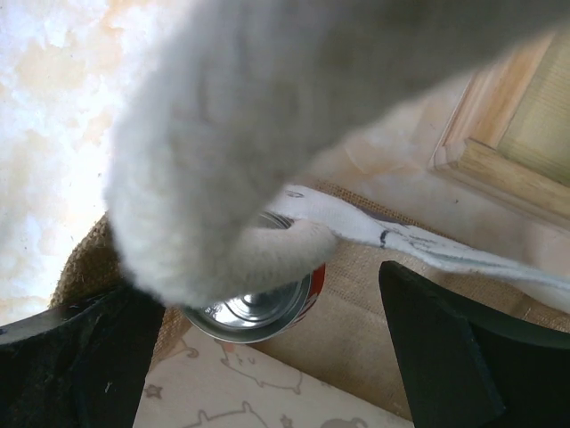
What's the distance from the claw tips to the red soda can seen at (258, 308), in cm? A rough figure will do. About 2 centimetres straight-line.
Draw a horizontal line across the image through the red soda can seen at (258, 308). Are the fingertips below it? No.
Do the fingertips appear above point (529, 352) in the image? Yes.
